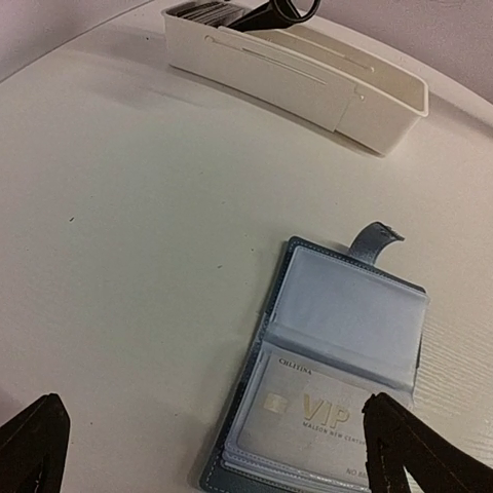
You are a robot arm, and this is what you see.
Input: Would a move to the left bring the gripper in line with the card holder at <337, 341>? Reply YES or NO.
Output: NO
Input: The gripper tips — how far from the silver VIP credit card at <302, 425> (cm)?
Output: 9.2 centimeters
Input: Tell me how much farther the gripper must advance to line up with the card holder at <337, 341>. (Unit: cm)
Output: 8.4 centimeters
